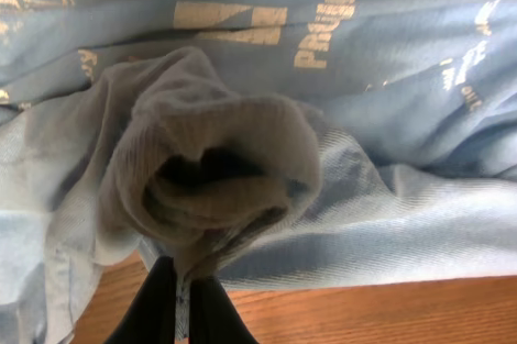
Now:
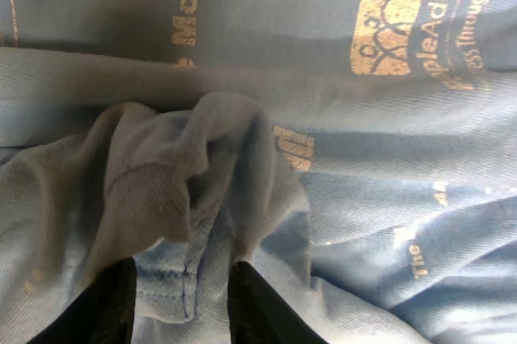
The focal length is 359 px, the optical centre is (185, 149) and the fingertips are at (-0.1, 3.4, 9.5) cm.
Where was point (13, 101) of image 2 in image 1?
[118, 2]
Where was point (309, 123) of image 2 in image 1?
out of view
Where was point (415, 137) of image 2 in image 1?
out of view
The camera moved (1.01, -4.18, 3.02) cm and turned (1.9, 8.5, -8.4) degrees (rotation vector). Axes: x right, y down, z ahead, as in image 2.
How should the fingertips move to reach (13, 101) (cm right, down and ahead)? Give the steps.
In image 1: (118, 2)
Lens distortion: small
Corrected for the turn = (118, 2) rotated by (-1.9, -8.5, 8.4) degrees = (85, -1)
Disparity in y = -1 - 101 = -102 px
Pixels from centre = -1 - 149 = -150 px
Depth = (focal length × move down - pixels from centre × move ahead) / disparity = (359 × (-4.18) - (-150) × 3.02) / (-102) = (-1500.62 - (-453)) / (-102) = -1047.62 / (-102) = 10.3 cm
Right of the camera = (x - centre x) × depth / focal length = (13 - 185) × 10.3 / 359 = -4.9 cm
Down from the camera = (y - centre y) × depth / focal length = (101 - 149) × 10.3 / 359 = -1.4 cm
Offset = (right, down, depth) - fingertips = (-4.9, -1.4, 10.3) - (-0.1, 3.4, 9.5) = (-4.8, -4.8, 0.8) cm
Between the fingers? no
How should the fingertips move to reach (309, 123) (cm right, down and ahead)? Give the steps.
In image 1: out of view, so can't triangulate
Depth ≈ 10.0 cm
Right of the camera = (x - centre x) × depth / focal length = (309 - 185) × 10.0 / 359 = 3.5 cm
Down from the camera = (y - centre y) × depth / focal length = (123 - 149) × 10.0 / 359 = -0.7 cm
Offset = (right, down, depth) - fingertips = (3.5, -0.7, 10.0) - (-0.1, 3.4, 9.5) = (3.6, -4.1, 0.5) cm
Between the fingers? no
